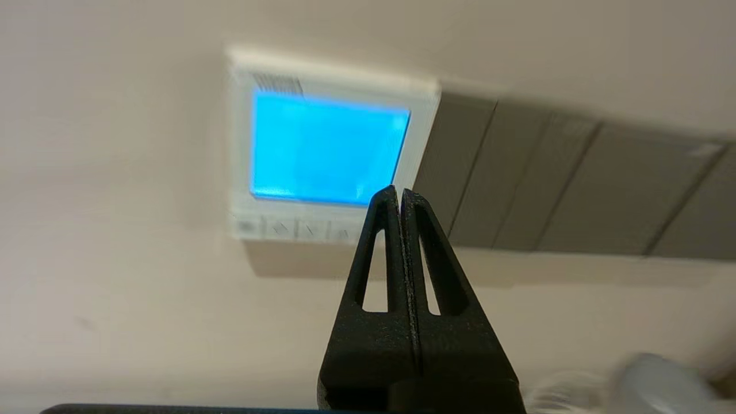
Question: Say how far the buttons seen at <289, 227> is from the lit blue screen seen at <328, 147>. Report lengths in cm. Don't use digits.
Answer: five centimetres

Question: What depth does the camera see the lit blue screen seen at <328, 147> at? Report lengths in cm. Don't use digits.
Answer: seventeen centimetres

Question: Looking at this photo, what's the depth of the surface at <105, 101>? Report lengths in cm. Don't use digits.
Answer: sixteen centimetres

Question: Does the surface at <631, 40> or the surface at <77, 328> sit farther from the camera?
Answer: the surface at <77, 328>

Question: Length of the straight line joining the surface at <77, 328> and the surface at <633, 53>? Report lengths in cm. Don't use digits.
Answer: thirty-four centimetres

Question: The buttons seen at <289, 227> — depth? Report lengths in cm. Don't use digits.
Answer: nineteen centimetres

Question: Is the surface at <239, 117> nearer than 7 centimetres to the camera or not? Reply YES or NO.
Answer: NO

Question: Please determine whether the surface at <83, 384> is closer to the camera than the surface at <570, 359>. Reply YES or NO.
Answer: YES

